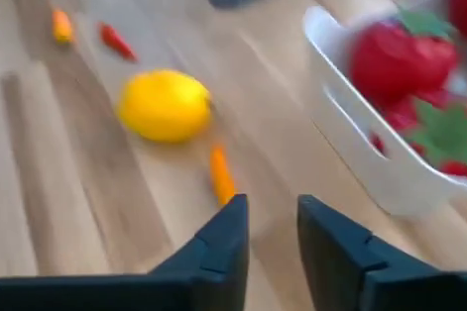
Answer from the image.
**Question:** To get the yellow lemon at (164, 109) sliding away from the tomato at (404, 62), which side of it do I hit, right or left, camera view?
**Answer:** right

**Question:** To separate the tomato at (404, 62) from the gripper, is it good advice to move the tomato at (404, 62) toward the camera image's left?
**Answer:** no

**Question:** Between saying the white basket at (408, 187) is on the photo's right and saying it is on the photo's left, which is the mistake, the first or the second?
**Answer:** the second

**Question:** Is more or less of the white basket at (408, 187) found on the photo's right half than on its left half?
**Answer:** more

